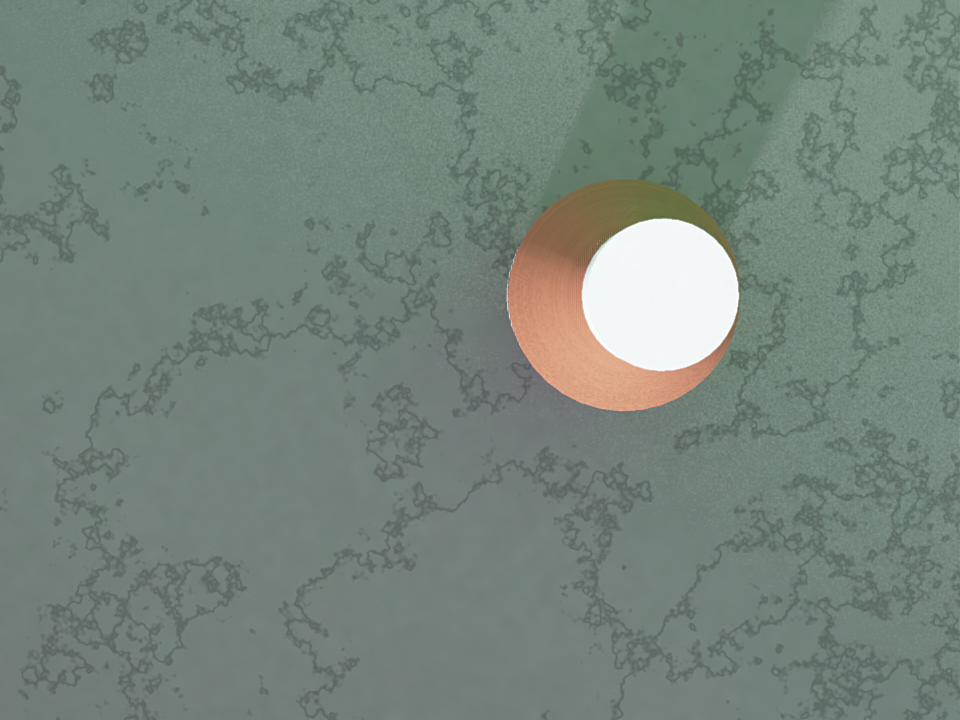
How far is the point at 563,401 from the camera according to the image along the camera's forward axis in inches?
21.18

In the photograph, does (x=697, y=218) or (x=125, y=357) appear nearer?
(x=697, y=218)

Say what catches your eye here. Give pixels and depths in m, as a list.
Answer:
- bottle [624, 294]: 0.306 m

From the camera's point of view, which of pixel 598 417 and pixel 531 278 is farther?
pixel 598 417

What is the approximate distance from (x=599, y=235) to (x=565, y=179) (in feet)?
0.582

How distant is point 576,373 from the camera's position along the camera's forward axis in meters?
0.381

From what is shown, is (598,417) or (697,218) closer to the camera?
(697,218)

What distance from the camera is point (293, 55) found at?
53.4cm

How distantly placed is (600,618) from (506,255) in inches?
5.17

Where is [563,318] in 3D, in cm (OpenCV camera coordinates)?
(2.0, -1.0, 36.5)

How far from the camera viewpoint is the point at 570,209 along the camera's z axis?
38.7cm

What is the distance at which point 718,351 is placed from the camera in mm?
391

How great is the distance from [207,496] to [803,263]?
223 mm

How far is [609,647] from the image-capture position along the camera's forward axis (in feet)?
1.776

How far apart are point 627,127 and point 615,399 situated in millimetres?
171

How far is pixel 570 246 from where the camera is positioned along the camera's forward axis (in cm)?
36.8

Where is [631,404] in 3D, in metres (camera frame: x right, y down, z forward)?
(0.039, 0.011, 0.394)

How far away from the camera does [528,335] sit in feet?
1.282
